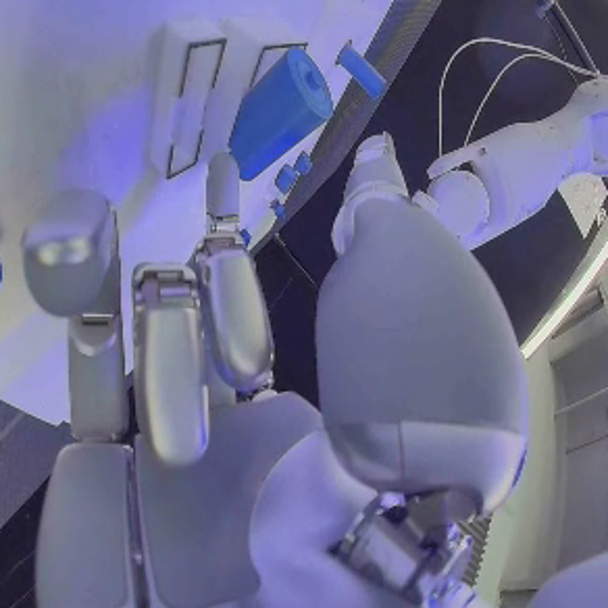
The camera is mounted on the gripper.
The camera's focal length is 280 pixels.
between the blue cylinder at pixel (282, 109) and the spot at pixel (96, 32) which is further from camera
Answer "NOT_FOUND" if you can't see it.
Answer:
The blue cylinder at pixel (282, 109)
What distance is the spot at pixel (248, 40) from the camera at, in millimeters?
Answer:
Roughly 84 mm
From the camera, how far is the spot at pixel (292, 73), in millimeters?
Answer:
Roughly 94 mm
